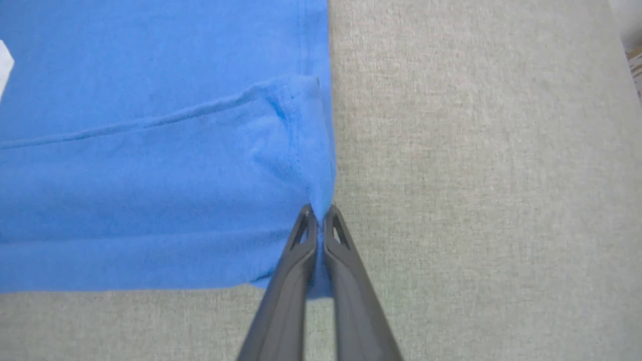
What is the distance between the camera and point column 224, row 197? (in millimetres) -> That's 128 mm.
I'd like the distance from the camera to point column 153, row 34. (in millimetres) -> About 139 mm from the camera.
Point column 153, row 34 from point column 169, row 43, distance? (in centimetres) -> About 1.1 cm, straight-line.
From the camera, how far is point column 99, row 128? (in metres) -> Its depth is about 0.129 m.
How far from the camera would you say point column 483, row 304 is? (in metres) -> The depth is 0.140 m.
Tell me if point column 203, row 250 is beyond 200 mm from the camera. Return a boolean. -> False
